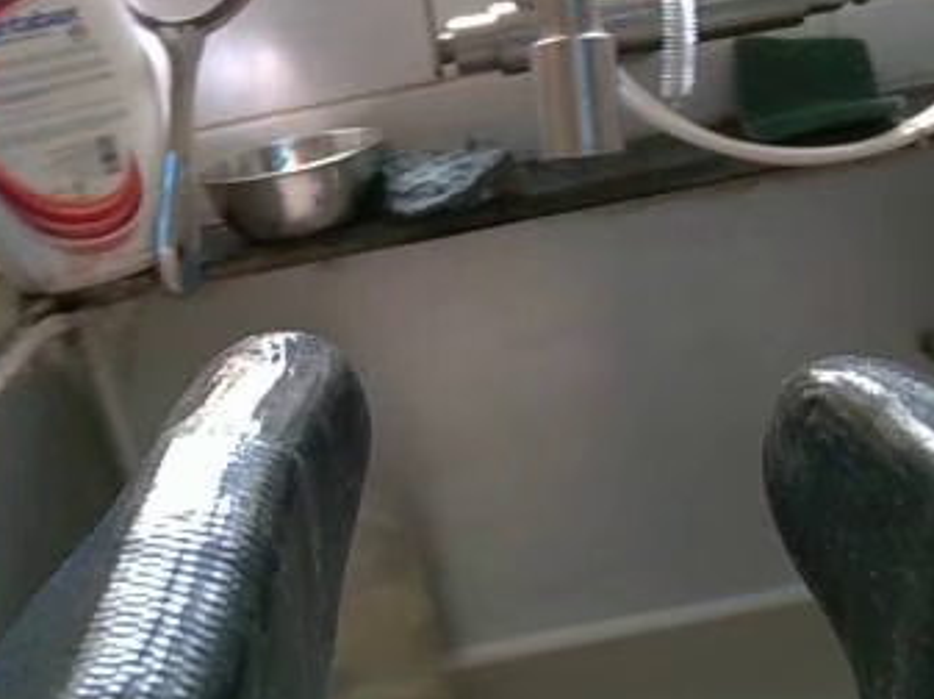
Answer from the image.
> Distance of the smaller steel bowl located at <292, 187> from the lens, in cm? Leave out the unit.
48.0
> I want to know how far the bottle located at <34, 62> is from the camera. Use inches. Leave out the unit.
18.0
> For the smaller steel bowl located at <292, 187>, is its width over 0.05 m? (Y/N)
Y
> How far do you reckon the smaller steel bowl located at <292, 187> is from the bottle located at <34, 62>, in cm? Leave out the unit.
11.7
